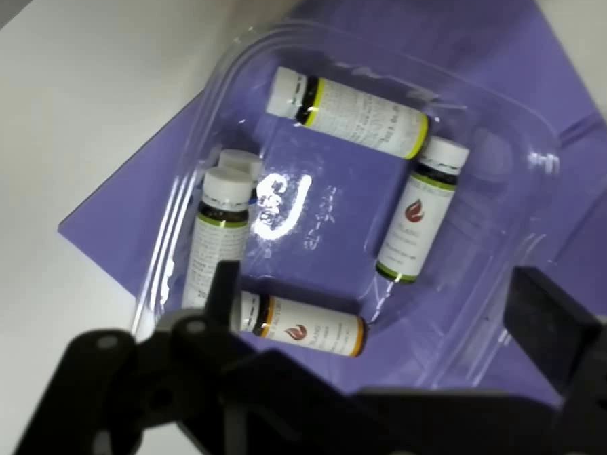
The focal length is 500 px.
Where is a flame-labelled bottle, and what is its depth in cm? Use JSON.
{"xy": [430, 188], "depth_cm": 25.4}
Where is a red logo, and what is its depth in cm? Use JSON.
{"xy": [297, 333], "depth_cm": 27.5}
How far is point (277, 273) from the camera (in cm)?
28.5
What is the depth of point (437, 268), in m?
0.293
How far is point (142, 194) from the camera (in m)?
0.263
